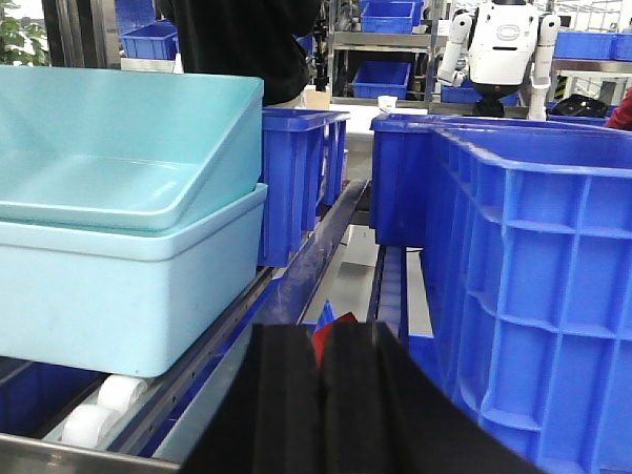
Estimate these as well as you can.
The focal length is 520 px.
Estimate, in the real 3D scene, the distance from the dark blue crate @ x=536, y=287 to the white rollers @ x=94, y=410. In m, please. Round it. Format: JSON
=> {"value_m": 0.27}
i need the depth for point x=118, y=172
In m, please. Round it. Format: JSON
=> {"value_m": 0.55}
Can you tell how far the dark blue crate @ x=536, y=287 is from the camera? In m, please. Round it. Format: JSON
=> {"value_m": 0.26}
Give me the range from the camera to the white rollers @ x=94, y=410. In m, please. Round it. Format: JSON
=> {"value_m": 0.33}
